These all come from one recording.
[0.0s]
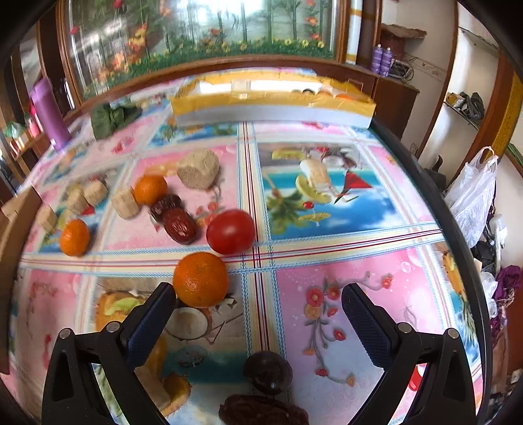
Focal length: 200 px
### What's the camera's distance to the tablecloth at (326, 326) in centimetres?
It's roughly 10.6 cm from the lens.

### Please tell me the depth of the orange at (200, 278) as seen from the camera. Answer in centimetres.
That's 10.3 cm.

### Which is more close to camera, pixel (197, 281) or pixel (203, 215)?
Pixel (197, 281), by the look of it.

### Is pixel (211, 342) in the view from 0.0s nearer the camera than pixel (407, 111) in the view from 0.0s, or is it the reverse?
The nearer one is pixel (211, 342) in the view from 0.0s.

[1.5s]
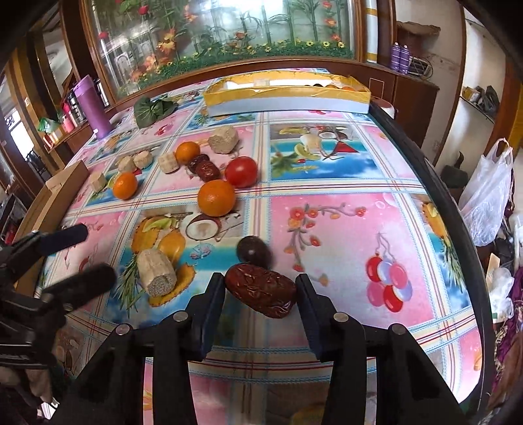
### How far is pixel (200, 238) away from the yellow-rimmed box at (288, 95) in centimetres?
Somewhere around 26.2 cm.

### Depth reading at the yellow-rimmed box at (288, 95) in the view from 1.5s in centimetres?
Its depth is about 27.1 cm.

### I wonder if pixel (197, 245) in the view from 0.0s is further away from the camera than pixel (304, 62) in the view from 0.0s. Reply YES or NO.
NO

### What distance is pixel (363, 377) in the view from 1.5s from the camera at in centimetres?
The depth is 4.2 cm.

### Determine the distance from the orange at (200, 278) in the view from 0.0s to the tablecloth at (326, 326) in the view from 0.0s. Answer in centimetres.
Somewhere around 8.0 cm.

